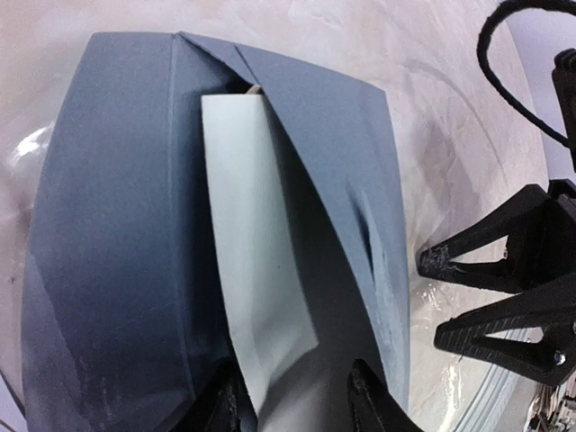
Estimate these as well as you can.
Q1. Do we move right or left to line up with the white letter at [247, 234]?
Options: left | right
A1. left

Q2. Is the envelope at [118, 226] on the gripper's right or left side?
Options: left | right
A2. left

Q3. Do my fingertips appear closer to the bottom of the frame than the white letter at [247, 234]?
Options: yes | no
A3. yes

